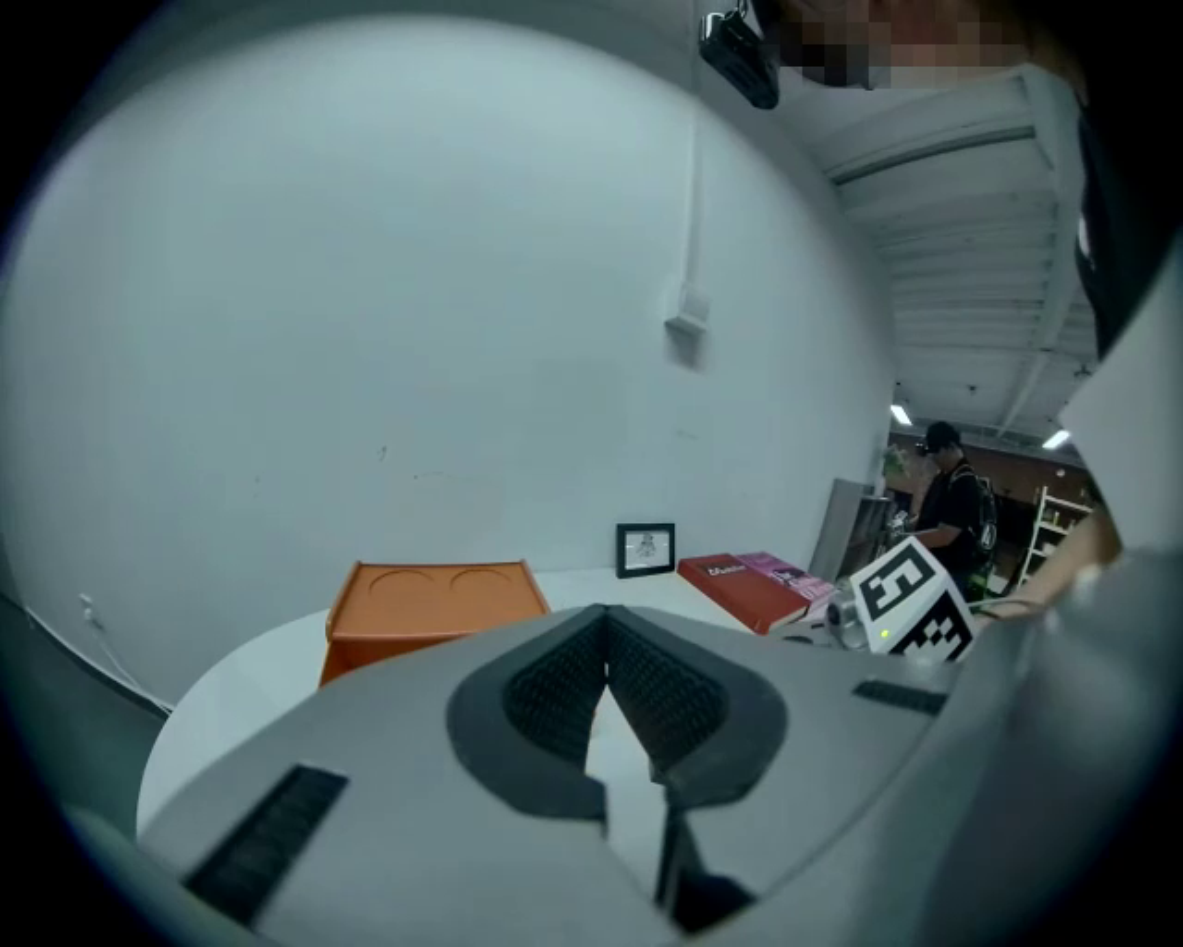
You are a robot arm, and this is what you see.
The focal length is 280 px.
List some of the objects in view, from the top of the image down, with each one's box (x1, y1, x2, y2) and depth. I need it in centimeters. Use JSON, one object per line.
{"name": "pink book", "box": [736, 551, 835, 614], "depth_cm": 51.5}
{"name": "red book", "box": [678, 555, 810, 634], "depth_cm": 46.9}
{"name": "orange plastic box", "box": [320, 560, 549, 686], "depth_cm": 24.7}

